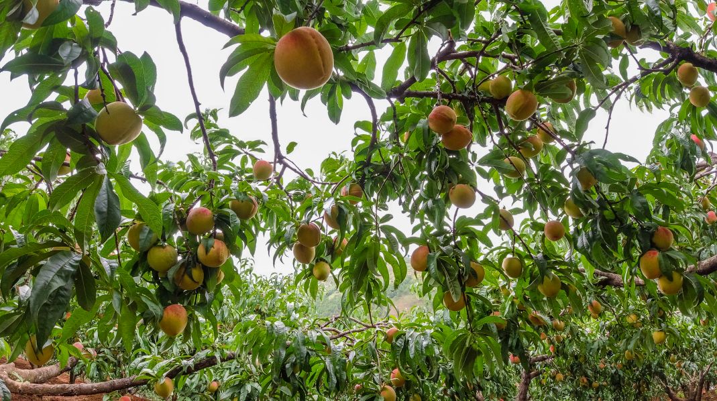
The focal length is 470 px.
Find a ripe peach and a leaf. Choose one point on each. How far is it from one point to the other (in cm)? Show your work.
Ripe peach: pixel (303, 58), depth ≈ 57.9 cm
Leaf: pixel (52, 292), depth ≈ 53.8 cm
Difference across the image ≈ 39.4 cm
Depth difference = 57.9 − 53.8 = 4.1 cm
Straight-line distance = √(difference across the image² + depth difference²) = √(39.4² + 4.1²) = 39.6 cm
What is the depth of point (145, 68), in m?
0.61
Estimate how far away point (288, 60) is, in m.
0.58
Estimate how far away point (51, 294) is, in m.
0.54
